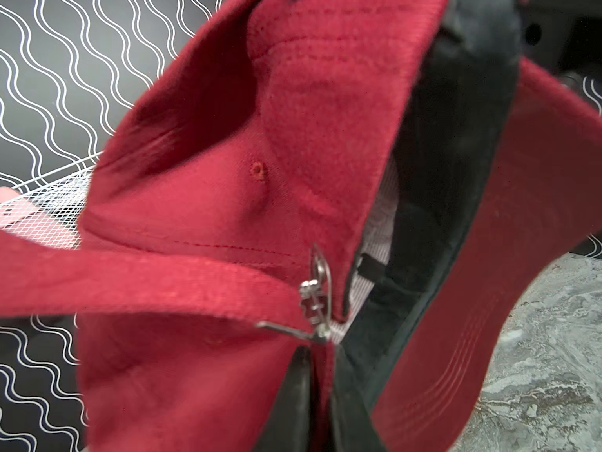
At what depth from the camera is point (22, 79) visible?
1.387 feet

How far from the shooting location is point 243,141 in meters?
0.118

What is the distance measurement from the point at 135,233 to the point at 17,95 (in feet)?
1.721

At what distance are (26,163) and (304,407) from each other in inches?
23.27

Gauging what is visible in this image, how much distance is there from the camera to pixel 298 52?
0.220 feet

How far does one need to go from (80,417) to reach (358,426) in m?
0.713

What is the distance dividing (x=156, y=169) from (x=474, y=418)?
0.412m

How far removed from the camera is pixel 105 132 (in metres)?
0.493

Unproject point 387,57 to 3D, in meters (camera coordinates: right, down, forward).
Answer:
(0.018, -0.032, 0.051)

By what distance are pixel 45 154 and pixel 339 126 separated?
1.927ft

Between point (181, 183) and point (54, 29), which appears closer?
point (181, 183)

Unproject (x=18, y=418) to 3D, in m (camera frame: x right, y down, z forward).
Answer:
(-0.483, 0.309, 0.510)

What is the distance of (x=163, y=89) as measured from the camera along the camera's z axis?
0.343ft

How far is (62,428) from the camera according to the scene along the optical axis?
1.773 feet

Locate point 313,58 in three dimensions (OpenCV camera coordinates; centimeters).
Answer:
(0.3, -3.9, 6.4)

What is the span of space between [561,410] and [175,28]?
2.652ft

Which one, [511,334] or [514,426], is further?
[511,334]

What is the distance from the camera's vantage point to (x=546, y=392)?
302 millimetres

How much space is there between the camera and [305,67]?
6.6 cm

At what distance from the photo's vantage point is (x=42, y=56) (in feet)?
1.399

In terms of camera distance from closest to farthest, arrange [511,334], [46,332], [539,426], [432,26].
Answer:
[432,26] → [539,426] → [511,334] → [46,332]

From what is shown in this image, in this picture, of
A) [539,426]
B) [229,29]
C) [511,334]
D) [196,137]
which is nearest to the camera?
[229,29]

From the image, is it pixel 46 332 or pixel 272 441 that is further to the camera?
pixel 46 332
